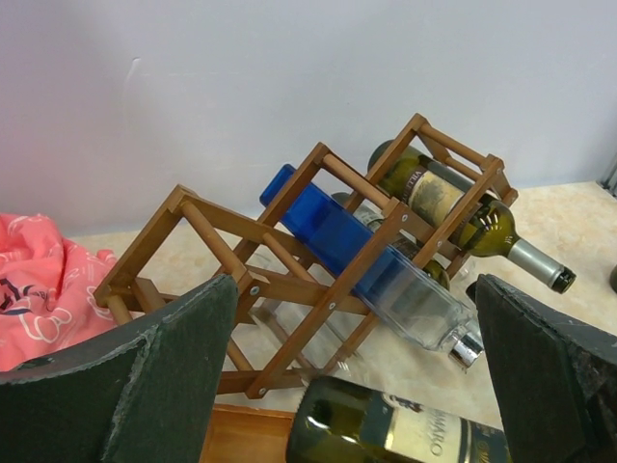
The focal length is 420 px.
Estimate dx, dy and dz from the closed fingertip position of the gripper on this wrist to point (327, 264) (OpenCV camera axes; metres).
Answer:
(0.004, 0.016, 0.295)

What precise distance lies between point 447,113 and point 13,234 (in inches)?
25.76

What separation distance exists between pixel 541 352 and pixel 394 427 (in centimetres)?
21.6

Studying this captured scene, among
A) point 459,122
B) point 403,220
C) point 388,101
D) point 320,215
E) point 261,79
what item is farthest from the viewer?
point 459,122

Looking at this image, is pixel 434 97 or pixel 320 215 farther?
pixel 434 97

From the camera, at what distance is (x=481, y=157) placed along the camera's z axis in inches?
17.67

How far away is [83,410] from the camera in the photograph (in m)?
0.07

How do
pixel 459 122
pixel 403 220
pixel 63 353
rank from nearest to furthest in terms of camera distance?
pixel 63 353
pixel 403 220
pixel 459 122

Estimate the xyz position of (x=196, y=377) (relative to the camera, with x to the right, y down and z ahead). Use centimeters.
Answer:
(-3.0, 3.9, 11.6)

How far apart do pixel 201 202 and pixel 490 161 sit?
30.1 centimetres

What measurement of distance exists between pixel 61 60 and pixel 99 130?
0.10 meters

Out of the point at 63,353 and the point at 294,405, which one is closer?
the point at 63,353

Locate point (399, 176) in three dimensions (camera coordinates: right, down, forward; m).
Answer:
(0.120, -0.072, 0.533)

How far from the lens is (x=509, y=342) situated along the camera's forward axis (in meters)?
0.11

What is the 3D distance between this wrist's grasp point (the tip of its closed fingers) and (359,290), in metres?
0.26

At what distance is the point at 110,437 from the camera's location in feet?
0.26

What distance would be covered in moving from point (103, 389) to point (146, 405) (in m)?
0.02

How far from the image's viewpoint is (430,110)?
0.69m

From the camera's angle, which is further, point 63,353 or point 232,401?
point 232,401

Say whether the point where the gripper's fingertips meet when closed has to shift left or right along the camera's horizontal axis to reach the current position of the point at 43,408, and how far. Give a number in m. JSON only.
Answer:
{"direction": "left", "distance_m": 0.053}

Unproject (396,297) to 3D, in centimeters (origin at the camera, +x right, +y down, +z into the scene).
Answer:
(8.3, 6.1, 38.0)

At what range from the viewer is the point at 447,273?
523 millimetres

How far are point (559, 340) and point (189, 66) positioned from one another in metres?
0.58

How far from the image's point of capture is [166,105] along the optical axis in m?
0.59

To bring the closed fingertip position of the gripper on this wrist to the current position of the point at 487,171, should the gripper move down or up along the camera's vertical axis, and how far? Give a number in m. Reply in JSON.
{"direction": "up", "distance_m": 0.085}

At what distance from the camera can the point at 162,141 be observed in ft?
2.06

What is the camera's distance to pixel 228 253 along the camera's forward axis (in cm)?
31.7
